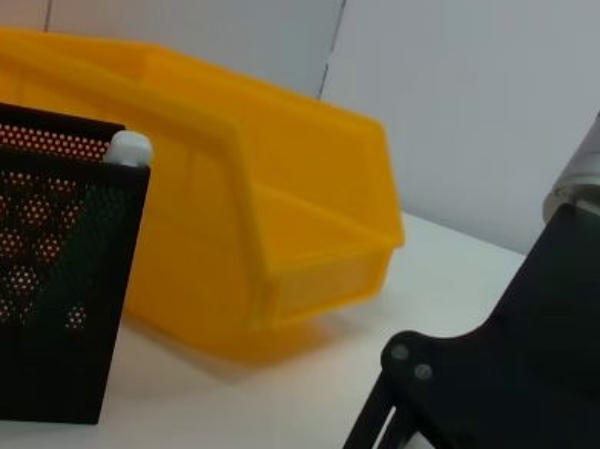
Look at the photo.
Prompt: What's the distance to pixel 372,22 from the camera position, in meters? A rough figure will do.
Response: ~0.90 meters

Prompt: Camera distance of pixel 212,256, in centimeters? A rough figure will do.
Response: ~44 centimeters

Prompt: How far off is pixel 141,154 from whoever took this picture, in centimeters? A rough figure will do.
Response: ~34 centimeters

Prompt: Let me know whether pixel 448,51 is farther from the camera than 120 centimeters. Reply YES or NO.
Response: NO

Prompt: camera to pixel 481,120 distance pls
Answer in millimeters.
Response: ~878 millimeters

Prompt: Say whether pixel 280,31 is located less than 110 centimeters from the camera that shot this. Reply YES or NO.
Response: YES

